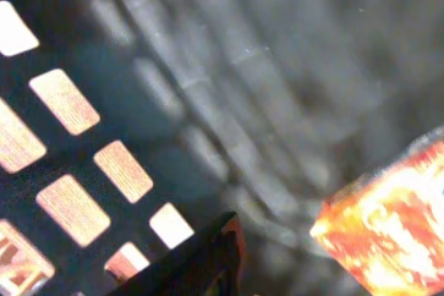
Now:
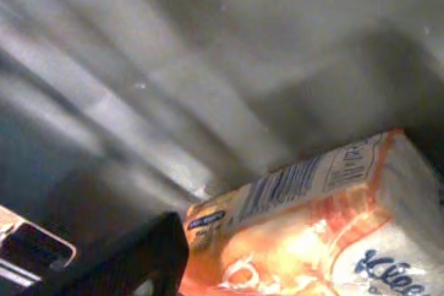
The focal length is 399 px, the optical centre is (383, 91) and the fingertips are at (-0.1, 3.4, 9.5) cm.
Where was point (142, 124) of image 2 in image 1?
[262, 162]
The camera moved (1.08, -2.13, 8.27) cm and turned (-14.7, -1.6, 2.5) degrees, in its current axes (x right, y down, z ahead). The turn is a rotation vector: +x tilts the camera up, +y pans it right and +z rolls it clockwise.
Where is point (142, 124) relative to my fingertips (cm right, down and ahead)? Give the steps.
In image 1: (262, 162)
Lens distortion: small
With the camera's turn undone = (262, 162) rotated by (14.7, 1.6, -2.5) degrees = (277, 64)
Disparity in x = 277 - 142 = 135 px
Pixels from centre = 277 - 383 = -106 px
Depth = (focal length * move right - pixels from centre * move ahead) / disparity = (399 * 1.08 - (-106) * 8.27) / 135 = (430.92 - (-876.62)) / 135 = 1307.54 / 135 = 9.7 cm
Right of the camera = (x - centre x) * depth / focal length = (142 - 383) * 9.7 / 399 = -5.9 cm
Down from the camera = (y - centre y) * depth / focal length = (124 - 91) * 9.7 / 399 = 0.8 cm
Offset = (right, down, depth) - fingertips = (-5.9, 0.8, 9.7) - (-0.1, 3.4, 9.5) = (-5.8, -2.6, 0.2) cm
Would the fingertips close on that exact spot? no
